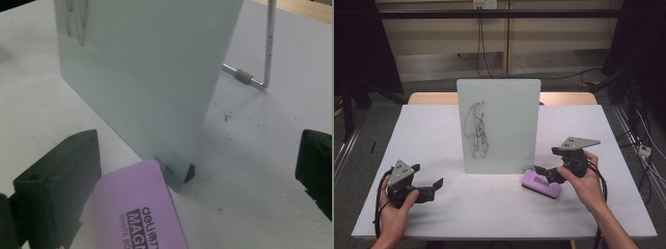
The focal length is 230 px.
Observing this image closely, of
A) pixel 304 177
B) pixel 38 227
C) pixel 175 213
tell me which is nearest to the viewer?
pixel 38 227

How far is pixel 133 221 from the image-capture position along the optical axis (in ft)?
0.446

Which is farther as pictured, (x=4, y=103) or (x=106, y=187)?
(x=4, y=103)

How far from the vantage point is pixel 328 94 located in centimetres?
22.2

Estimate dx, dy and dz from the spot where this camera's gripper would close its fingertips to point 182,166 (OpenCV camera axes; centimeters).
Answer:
(-0.3, 2.1, 4.7)

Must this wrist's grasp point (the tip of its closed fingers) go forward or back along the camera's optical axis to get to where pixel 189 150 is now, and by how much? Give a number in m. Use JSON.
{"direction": "forward", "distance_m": 0.036}

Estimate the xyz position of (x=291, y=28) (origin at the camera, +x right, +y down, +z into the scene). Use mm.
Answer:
(175, -134, 305)

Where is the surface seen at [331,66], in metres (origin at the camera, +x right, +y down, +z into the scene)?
(0.190, -0.068, 0.249)

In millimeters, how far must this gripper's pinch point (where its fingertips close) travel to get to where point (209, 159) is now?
83

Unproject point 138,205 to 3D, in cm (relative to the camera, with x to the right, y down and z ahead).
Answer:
(-1.7, 5.1, 14.2)

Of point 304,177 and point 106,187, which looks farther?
point 106,187

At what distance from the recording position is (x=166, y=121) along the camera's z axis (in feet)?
0.513

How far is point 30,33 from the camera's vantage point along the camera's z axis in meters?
0.369

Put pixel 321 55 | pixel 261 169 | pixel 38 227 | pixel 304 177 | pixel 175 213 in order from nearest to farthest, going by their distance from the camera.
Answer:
pixel 38 227, pixel 304 177, pixel 175 213, pixel 261 169, pixel 321 55

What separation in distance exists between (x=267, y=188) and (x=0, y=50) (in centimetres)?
40.2

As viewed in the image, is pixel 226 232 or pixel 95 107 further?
pixel 95 107

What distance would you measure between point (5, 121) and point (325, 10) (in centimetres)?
49.4

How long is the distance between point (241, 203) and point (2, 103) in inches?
10.86

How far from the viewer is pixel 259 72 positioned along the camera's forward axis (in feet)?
0.846

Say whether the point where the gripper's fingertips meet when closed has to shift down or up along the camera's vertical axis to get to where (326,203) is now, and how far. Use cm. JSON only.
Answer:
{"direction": "down", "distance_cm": 1.9}

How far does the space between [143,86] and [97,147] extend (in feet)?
0.263

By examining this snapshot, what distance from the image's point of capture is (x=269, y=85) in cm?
24.0

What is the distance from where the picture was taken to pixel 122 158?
0.199m

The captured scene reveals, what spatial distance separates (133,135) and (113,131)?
3.4 cm

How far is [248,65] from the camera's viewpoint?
0.267m

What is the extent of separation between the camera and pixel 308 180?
0.082 metres

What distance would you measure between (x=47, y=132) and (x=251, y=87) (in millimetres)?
217
